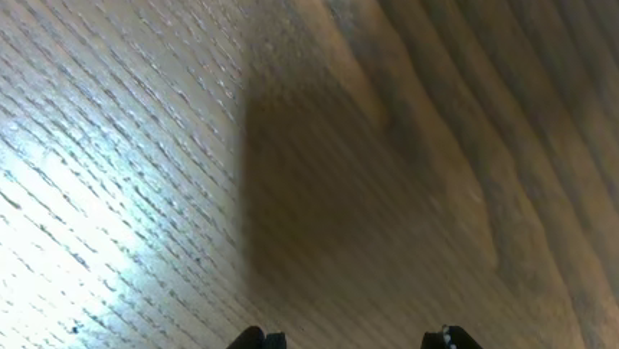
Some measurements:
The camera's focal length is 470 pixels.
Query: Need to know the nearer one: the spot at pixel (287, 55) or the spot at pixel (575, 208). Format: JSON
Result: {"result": "spot at pixel (287, 55)"}
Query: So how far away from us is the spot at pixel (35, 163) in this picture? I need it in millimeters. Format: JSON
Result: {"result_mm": 118}
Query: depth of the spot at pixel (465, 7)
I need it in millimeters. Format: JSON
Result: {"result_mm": 123}
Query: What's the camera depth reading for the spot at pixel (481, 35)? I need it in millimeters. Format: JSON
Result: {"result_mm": 125}
